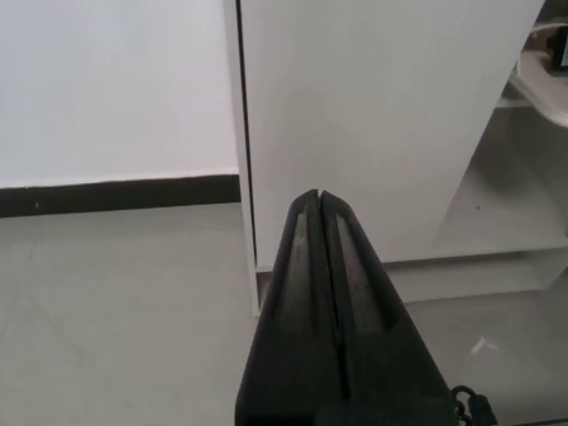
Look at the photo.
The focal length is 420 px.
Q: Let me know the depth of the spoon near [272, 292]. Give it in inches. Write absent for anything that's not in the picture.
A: absent
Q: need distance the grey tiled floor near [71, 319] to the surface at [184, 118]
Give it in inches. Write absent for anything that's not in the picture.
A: Around 16.0 in.
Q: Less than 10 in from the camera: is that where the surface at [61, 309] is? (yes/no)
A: No.
